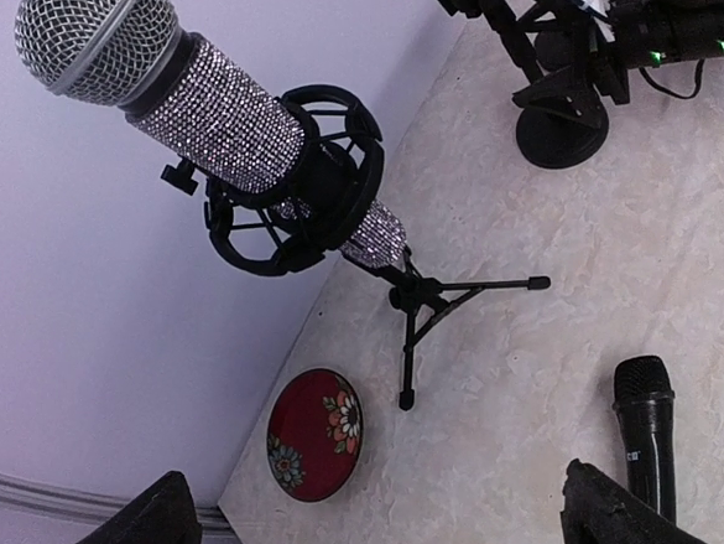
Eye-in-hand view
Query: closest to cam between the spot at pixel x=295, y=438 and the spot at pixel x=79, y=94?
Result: Closer: the spot at pixel x=79, y=94
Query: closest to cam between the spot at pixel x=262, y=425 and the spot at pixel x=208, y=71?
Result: Closer: the spot at pixel x=208, y=71
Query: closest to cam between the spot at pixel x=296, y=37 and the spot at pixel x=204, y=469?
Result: Closer: the spot at pixel x=296, y=37
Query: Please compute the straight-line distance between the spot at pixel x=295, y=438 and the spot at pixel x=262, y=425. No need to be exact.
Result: About 0.08 m apart.
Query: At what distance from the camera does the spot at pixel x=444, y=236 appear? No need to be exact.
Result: 0.49 m or so.
